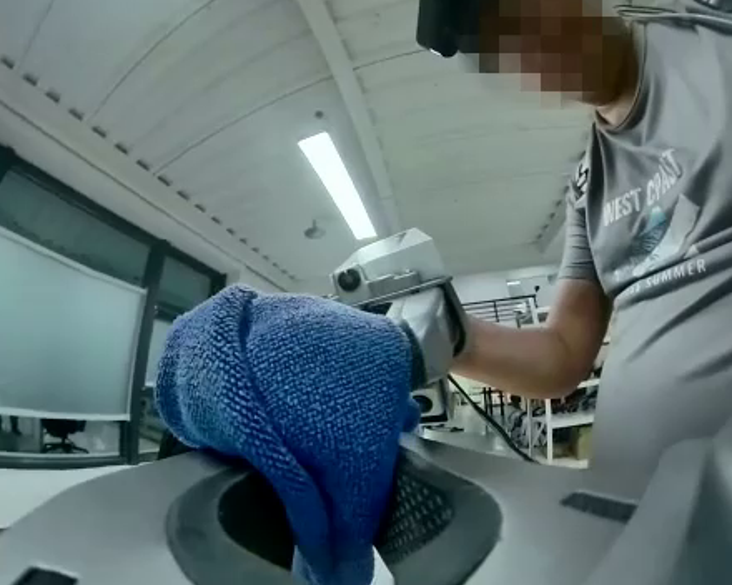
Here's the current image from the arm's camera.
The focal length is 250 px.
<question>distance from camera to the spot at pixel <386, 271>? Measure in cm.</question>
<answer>Around 19.9 centimetres.</answer>
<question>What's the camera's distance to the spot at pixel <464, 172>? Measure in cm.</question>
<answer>Around 219.1 centimetres.</answer>
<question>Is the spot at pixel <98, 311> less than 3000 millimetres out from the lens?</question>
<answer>Yep.</answer>
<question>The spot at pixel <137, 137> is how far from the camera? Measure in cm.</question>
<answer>Around 136.5 centimetres.</answer>
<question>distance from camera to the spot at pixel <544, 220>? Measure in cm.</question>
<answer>Around 284.5 centimetres.</answer>
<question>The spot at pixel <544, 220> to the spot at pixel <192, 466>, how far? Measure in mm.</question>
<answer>Around 3739 millimetres.</answer>
